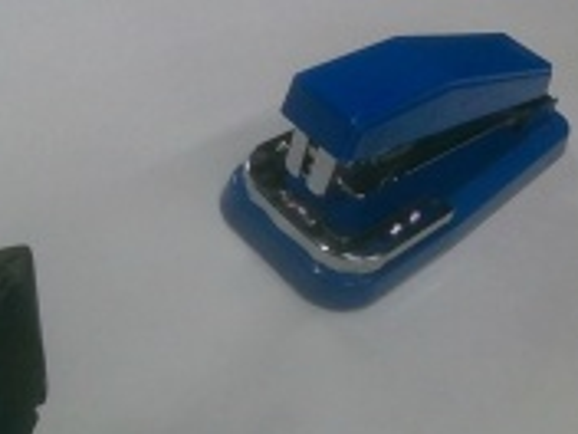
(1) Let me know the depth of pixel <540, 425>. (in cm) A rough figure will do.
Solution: 19
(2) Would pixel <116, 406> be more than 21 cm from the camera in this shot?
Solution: No
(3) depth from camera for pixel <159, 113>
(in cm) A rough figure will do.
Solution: 24
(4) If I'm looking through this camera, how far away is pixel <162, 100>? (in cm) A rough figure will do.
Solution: 25
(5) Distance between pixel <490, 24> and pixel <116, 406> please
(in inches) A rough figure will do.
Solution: 10
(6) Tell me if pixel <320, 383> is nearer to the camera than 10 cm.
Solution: No
